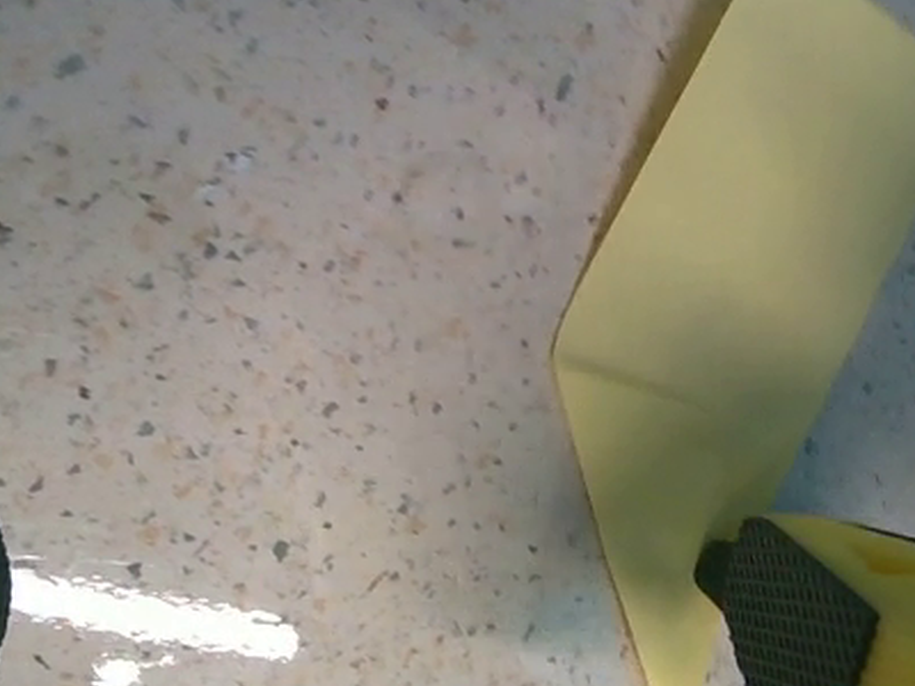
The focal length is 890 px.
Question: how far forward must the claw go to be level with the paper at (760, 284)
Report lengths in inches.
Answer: 4.8 in

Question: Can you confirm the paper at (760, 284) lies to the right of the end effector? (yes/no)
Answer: yes

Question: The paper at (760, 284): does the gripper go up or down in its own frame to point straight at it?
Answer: down

